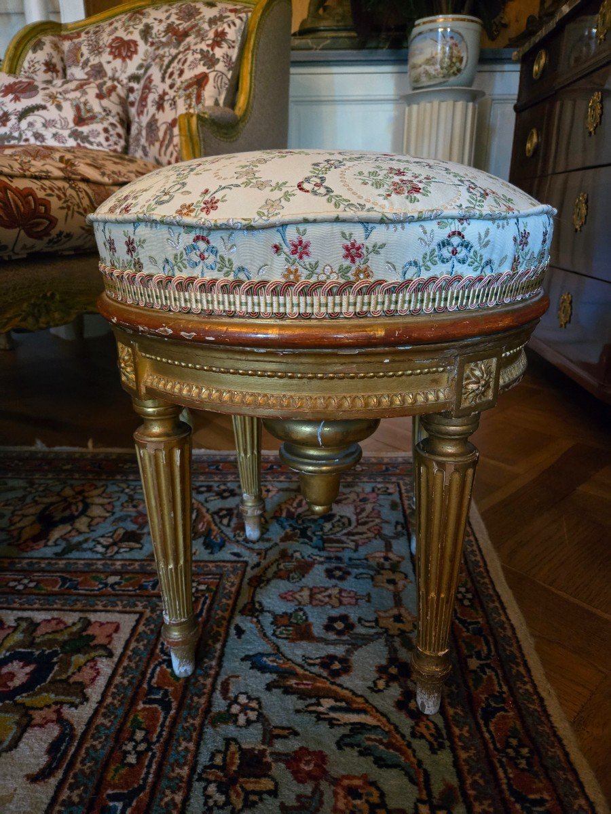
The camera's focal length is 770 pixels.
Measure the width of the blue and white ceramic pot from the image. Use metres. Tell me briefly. 0.23 m or so.
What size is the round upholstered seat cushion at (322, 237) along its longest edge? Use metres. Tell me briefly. My estimate is 0.41 m.
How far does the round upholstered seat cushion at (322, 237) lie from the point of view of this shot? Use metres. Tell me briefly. I'd say 0.67 m.
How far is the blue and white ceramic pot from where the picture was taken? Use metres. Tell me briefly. It's about 2.17 m away.
